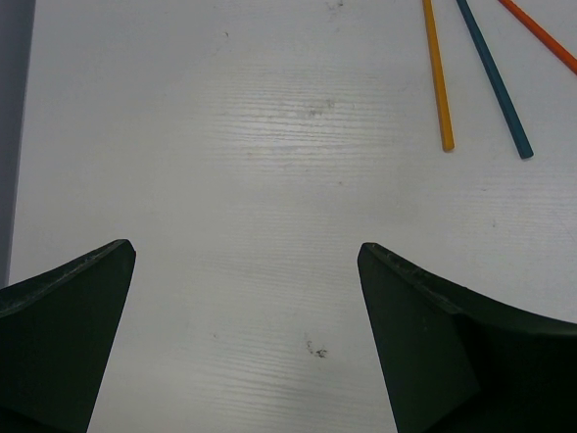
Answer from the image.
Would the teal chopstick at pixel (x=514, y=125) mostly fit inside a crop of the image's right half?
Yes.

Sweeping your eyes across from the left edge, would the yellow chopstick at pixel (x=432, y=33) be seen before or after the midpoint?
After.

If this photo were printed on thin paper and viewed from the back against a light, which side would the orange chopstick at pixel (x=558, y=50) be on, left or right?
Left.

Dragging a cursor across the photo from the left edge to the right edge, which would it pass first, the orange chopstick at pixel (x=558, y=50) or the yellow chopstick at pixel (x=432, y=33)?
The yellow chopstick.

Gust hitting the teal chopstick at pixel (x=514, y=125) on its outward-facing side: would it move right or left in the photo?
Left.

